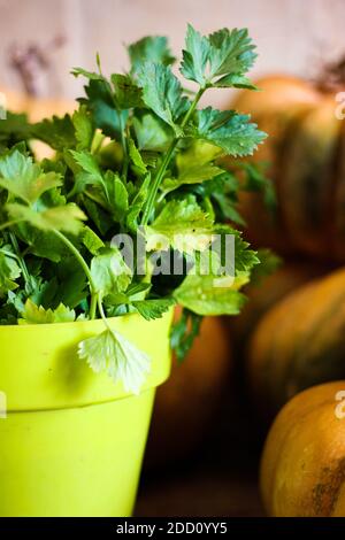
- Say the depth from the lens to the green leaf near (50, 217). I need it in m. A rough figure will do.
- Its depth is about 0.68m.
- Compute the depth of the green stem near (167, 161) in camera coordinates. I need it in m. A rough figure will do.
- It's 0.77m away.
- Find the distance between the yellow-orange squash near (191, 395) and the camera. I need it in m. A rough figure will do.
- I'd say 1.09m.
